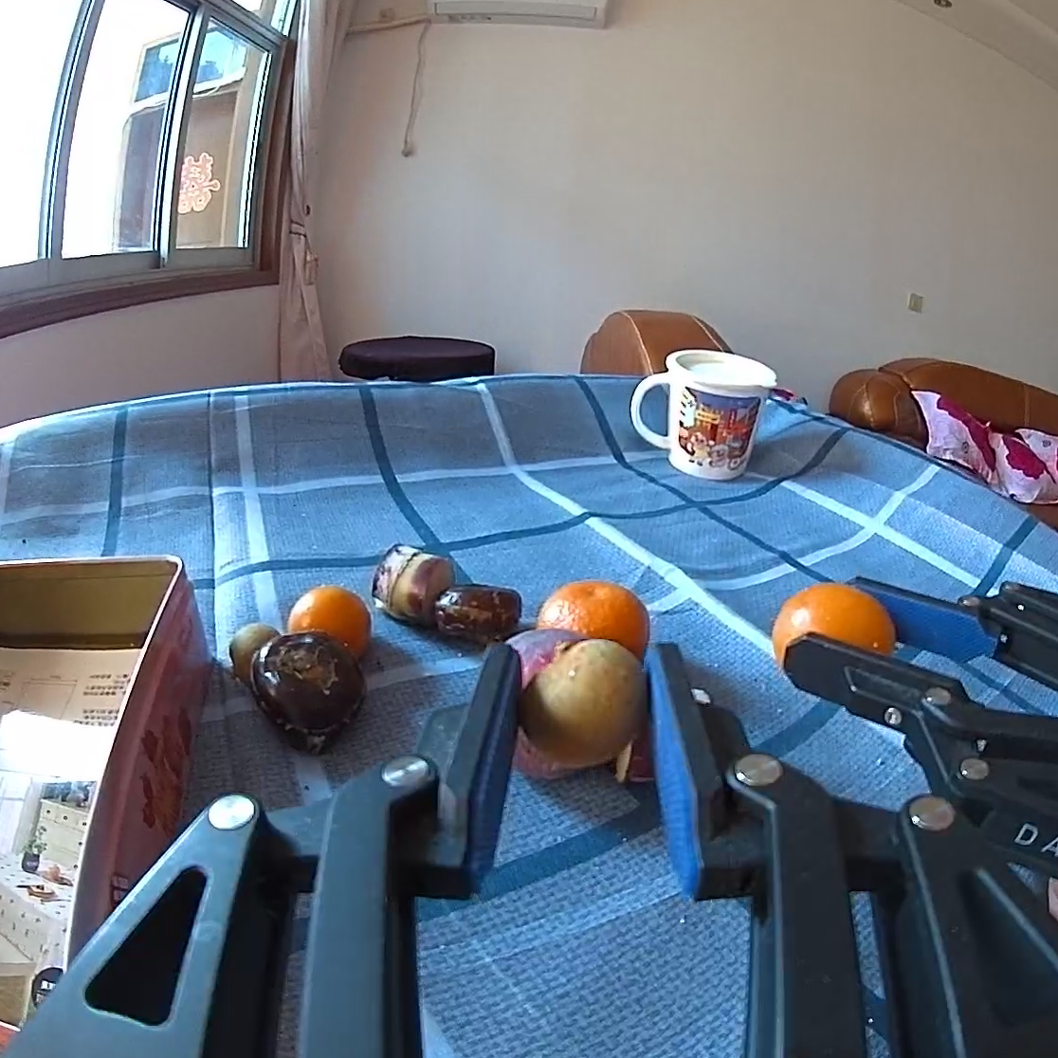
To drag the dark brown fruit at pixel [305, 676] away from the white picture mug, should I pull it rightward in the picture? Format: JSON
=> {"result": "no"}
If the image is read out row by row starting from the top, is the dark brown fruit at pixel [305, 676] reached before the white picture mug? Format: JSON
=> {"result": "no"}
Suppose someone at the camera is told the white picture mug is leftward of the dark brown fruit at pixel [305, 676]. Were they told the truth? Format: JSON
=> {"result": "no"}
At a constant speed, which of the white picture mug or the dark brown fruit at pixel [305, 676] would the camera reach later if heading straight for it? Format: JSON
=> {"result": "the white picture mug"}
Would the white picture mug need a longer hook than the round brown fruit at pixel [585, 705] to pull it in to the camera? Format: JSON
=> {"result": "yes"}
